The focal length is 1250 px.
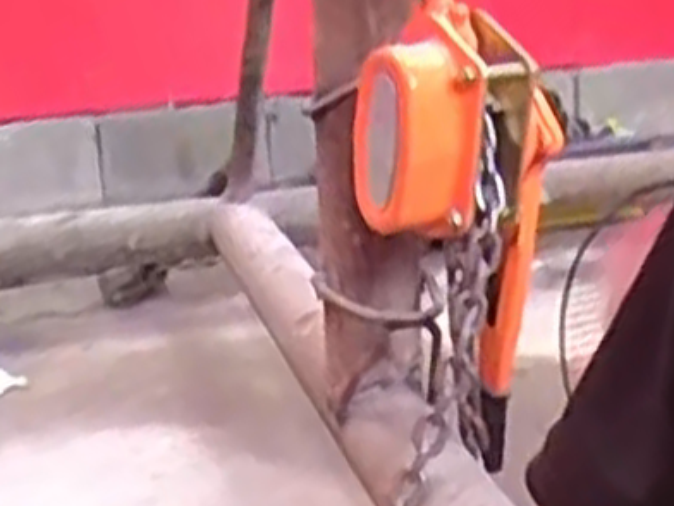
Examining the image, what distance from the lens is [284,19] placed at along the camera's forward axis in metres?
2.69

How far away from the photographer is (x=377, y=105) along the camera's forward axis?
3.818 feet

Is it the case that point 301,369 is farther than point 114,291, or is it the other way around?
point 114,291

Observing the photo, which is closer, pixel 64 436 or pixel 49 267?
pixel 64 436

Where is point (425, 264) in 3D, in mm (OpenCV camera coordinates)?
(99, 13, 1413)

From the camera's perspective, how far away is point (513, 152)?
121.4 cm

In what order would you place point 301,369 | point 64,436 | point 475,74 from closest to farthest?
point 475,74 < point 301,369 < point 64,436

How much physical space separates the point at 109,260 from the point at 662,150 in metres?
1.20

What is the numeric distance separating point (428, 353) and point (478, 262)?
275mm

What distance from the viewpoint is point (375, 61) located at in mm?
1152

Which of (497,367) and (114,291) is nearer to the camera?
(497,367)

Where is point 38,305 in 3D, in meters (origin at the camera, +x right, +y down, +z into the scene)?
(-0.627, 0.110, 2.596)

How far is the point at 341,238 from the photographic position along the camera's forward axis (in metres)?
1.36

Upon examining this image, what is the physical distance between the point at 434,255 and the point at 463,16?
0.991 feet

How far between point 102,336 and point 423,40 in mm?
1487

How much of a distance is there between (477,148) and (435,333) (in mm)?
295

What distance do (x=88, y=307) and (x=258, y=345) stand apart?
527 mm

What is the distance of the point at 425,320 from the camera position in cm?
142.8

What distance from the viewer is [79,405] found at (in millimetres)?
2145

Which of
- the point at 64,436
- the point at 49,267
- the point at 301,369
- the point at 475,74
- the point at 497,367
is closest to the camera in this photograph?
the point at 475,74

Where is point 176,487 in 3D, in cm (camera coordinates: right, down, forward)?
(-23.2, 33.9, 179.0)

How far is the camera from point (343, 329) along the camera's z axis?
1473 mm

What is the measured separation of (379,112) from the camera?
3.839ft
